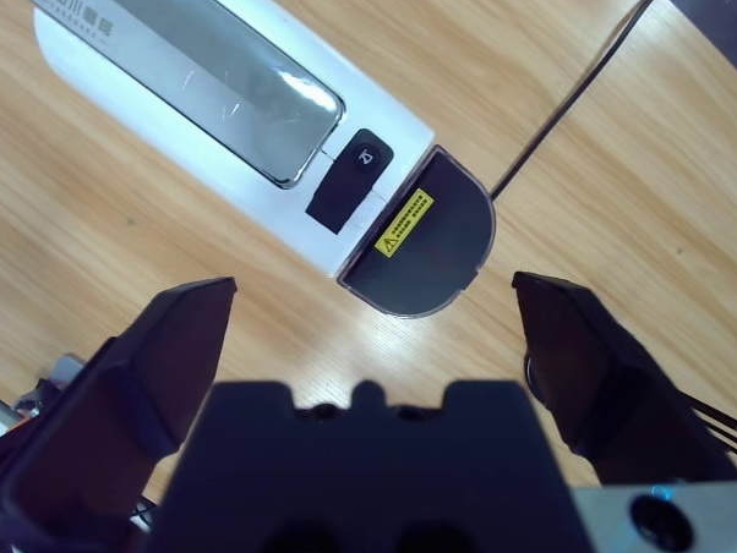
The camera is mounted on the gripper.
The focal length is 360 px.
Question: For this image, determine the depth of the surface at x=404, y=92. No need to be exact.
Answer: 0.38 m

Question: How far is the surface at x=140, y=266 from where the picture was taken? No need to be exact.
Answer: 0.40 m

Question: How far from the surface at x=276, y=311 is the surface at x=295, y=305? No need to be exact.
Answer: 0.02 m

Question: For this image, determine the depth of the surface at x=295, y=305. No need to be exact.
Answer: 0.40 m

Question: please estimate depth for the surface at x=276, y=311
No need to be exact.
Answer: 0.40 m

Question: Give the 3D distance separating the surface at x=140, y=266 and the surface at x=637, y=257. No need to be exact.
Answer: 0.55 m

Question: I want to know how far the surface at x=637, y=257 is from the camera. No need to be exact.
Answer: 0.40 m

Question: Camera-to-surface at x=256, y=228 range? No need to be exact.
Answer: 0.39 m

